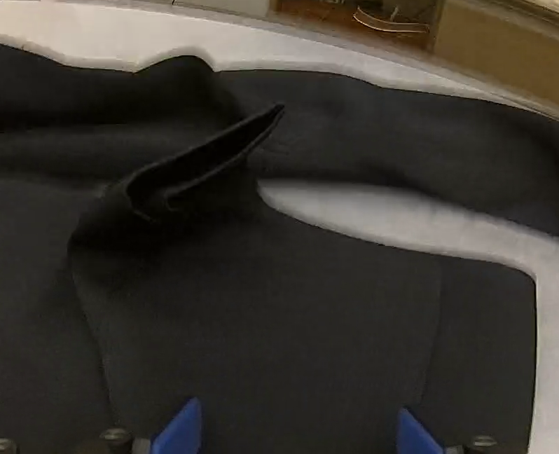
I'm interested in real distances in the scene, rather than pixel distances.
What is the direct line distance between the spot at pixel (508, 319) and the spot at pixel (256, 451)?
=> The Euclidean distance from the spot at pixel (508, 319) to the spot at pixel (256, 451) measures 5.1in.
Distance of the spot at pixel (256, 451) from the lens?
=> The distance between the camera and the spot at pixel (256, 451) comes out to 6.4in.
Quick one: depth of the spot at pixel (31, 373)?
=> The estimated depth of the spot at pixel (31, 373) from the camera is 7.0in.
I'd like the distance from the camera to the spot at pixel (207, 88).
=> Along the camera's viewing axis, the spot at pixel (207, 88) is 11.8in out.
I want to know how far the spot at pixel (285, 195) is from the camera.
=> Seen from the camera, the spot at pixel (285, 195) lies at a depth of 11.3in.
